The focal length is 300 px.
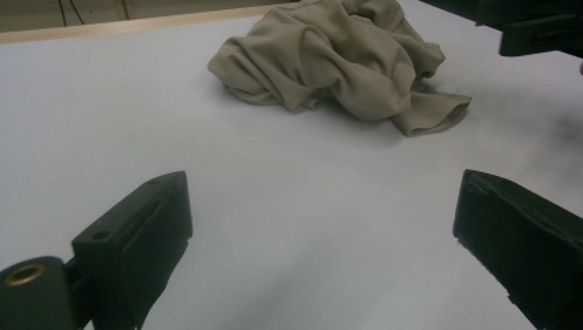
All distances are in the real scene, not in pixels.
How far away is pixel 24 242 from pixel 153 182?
0.130m

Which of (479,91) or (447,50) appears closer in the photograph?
(479,91)

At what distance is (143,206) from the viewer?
0.072 metres

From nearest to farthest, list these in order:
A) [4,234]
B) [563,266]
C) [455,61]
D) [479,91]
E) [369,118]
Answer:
1. [563,266]
2. [4,234]
3. [369,118]
4. [479,91]
5. [455,61]

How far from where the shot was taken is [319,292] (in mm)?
157

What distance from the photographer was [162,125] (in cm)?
23.7

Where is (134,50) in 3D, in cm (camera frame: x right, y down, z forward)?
(-17.1, -12.5, 32.1)

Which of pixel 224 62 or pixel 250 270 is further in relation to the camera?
pixel 224 62

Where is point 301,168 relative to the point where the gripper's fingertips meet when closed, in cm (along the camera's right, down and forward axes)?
(-0.2, -0.5, 10.8)

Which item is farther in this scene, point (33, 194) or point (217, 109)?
point (217, 109)

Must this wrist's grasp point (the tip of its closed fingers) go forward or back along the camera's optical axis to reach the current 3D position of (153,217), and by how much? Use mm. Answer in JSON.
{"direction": "back", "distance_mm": 41}

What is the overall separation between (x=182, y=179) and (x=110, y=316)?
0.129 ft

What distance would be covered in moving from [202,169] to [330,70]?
131 millimetres

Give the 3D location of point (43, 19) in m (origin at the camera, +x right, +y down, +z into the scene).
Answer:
(-0.935, -0.547, 1.116)

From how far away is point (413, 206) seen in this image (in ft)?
0.679

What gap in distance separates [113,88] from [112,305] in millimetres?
257

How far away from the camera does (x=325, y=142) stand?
0.245 m

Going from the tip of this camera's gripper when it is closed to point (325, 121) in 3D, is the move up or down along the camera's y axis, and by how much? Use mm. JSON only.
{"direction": "up", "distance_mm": 46}

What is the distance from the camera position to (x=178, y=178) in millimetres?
88

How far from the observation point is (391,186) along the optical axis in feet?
0.716

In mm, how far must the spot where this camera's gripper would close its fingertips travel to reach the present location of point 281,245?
74

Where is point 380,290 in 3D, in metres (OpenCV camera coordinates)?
(0.048, 0.068, 0.161)

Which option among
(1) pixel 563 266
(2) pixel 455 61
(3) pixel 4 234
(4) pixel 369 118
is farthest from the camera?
(2) pixel 455 61

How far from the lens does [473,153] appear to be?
25.9 cm

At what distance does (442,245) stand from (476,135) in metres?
0.145

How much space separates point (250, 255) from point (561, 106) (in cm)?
39.8

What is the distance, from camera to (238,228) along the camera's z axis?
179mm
